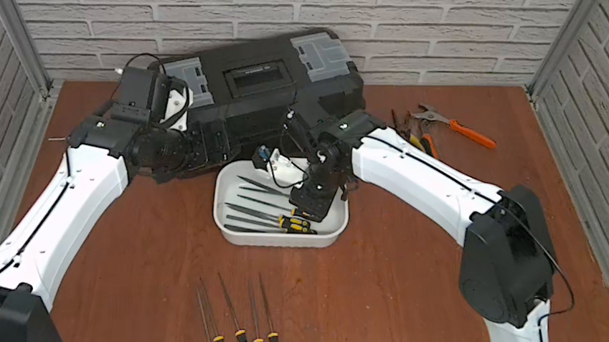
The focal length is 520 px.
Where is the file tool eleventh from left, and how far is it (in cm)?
(290, 227), 97.0 cm
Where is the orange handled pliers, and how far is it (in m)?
(425, 115), 1.166 m
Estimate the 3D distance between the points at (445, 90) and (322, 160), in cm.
68.7
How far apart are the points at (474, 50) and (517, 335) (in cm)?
78.6
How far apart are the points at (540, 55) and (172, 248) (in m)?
0.933
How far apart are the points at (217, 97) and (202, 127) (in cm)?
23.0
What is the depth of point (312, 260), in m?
0.955
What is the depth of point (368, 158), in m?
0.645
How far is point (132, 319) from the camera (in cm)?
88.5
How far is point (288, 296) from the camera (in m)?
0.915
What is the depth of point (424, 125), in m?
1.153
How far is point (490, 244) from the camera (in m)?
0.516
